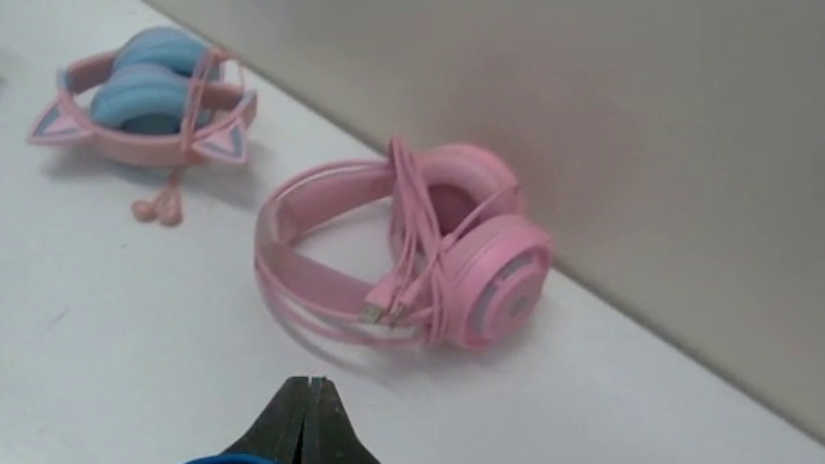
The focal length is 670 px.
Q1. How far off is the headphones at [462, 285] from whoever took this picture (m)? Roughly is fine.
A1. Roughly 0.45 m.

Q2. Figure out the length of the headphones at [462, 285]. Give it in m. Roughly is fine.
A2. Roughly 0.21 m.

Q3. Is the width of the headphones at [462, 285] above 0.2 m?
A3. No.

